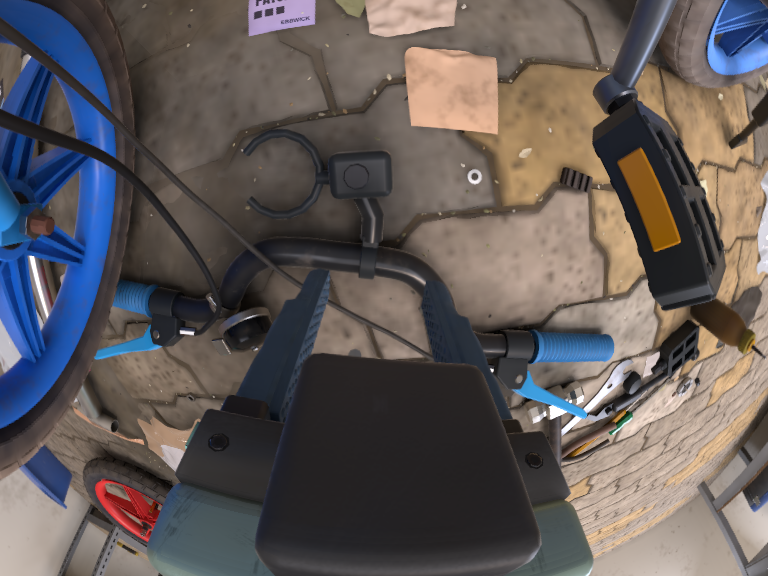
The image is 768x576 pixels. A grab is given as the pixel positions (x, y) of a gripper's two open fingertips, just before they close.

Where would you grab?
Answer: [[568, 200], [578, 158]]

